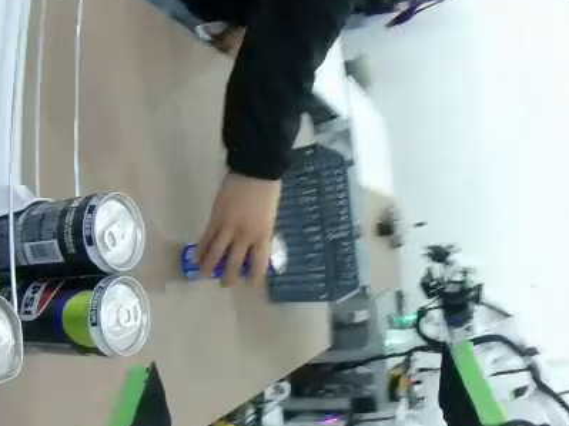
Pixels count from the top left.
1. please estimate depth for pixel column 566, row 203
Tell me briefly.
Approximately 3.77 metres.
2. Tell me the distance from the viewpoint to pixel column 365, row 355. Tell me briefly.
I'd say 2.71 metres.
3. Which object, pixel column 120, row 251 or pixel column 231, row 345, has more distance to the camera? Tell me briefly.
It's pixel column 231, row 345.
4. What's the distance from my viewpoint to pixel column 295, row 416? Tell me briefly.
It's about 2.99 metres away.
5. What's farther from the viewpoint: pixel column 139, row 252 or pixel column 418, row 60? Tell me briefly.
It's pixel column 418, row 60.
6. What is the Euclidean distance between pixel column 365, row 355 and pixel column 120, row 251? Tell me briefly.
Around 2.54 metres, point to point.
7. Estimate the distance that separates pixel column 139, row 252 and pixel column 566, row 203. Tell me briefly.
roughly 4.17 metres
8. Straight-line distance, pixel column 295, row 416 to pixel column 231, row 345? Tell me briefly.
Approximately 2.45 metres.
